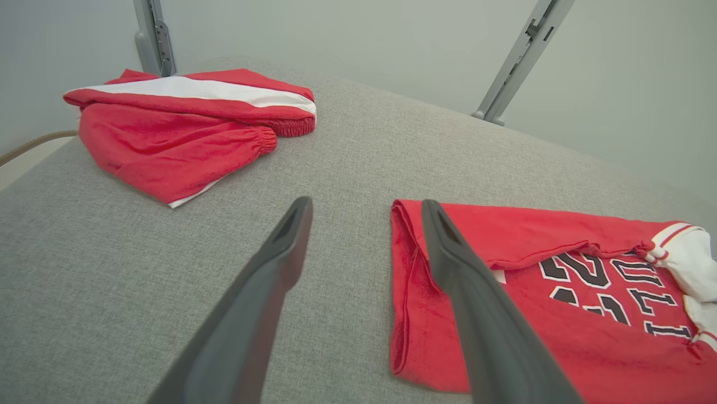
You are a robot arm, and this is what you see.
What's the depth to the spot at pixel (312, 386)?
Roughly 16.8 cm
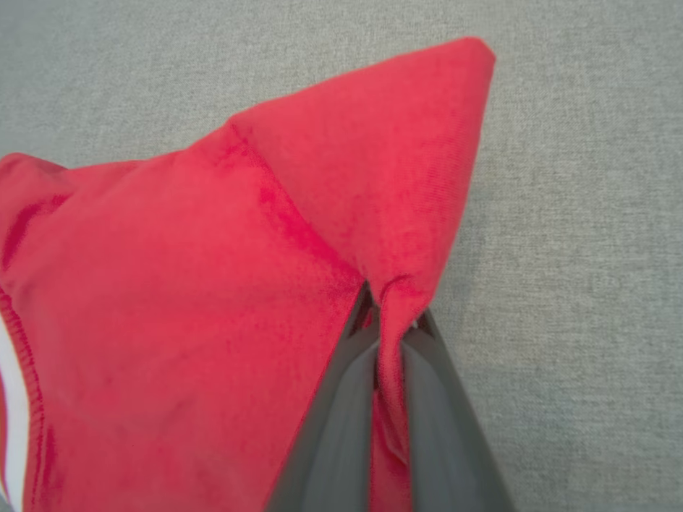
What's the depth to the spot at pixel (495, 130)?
Roughly 15.0 cm
